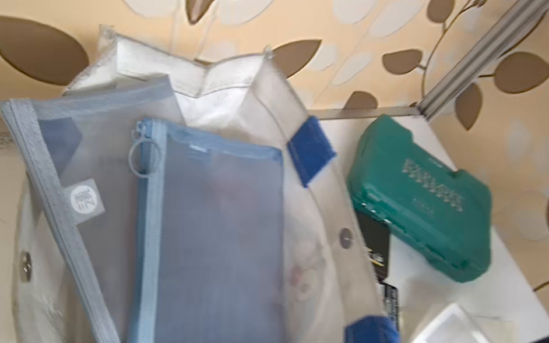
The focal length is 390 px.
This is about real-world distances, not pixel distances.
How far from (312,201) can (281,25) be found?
0.329 meters

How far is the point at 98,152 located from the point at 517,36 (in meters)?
0.794

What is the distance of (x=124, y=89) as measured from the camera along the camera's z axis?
0.239 meters

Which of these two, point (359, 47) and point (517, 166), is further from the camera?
point (517, 166)

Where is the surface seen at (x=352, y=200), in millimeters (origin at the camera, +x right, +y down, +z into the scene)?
(114, 44, 593)

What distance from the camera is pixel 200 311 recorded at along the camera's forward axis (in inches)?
9.98

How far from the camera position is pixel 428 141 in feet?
2.682

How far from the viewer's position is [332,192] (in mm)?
285

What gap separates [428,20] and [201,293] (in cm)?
59.8

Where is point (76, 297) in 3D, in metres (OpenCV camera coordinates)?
(-0.126, 0.075, 0.229)

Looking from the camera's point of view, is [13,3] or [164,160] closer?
[164,160]

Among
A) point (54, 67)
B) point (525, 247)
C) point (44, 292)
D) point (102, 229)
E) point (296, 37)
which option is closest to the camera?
point (44, 292)

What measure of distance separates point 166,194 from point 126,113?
52 mm

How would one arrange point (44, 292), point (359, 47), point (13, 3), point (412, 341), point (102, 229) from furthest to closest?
1. point (359, 47)
2. point (412, 341)
3. point (13, 3)
4. point (102, 229)
5. point (44, 292)

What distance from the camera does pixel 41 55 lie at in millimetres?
425

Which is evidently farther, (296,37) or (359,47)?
(359,47)

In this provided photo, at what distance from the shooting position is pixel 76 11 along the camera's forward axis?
16.07 inches

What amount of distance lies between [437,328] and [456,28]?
48.4 centimetres

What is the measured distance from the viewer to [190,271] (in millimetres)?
253

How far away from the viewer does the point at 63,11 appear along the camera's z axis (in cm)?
40.2

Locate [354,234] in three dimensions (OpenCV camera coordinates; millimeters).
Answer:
(54, 43, 274)

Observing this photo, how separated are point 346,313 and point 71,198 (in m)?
0.189

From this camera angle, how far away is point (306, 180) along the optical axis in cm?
29.6
